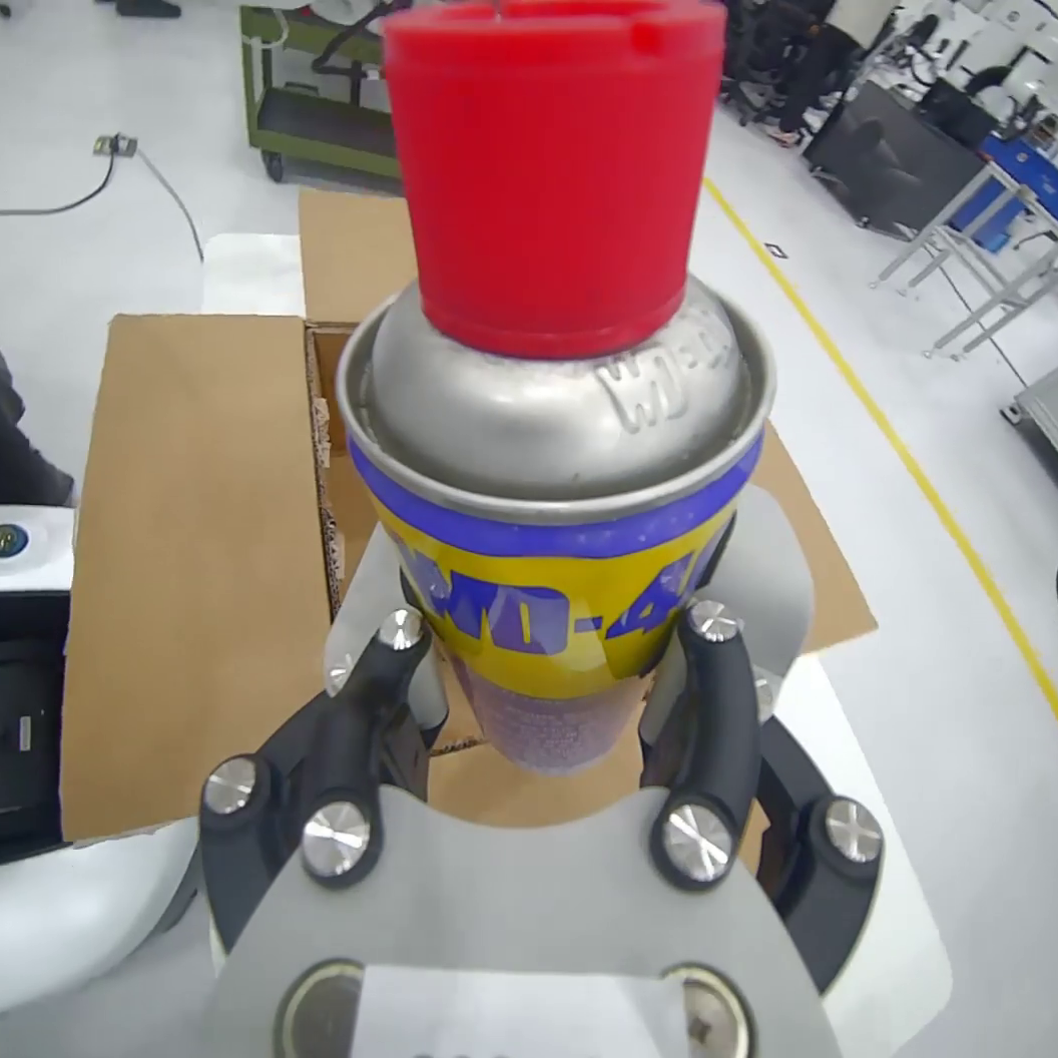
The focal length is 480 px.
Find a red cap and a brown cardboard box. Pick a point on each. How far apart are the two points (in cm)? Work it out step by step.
Red cap: at (551, 130), depth ≈ 4.5 cm
Brown cardboard box: at (221, 497), depth ≈ 26.4 cm
Offset in the image plane ≈ 17.9 cm
Depth offset = 26.4 − 4.5 = 21.9 cm
Distance = √(offset in the image plane² + depth offset²) = √(17.9² + 21.9²) = 28.3 cm
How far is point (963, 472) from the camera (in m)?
2.069
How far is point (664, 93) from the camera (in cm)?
4.5
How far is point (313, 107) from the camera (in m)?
1.438
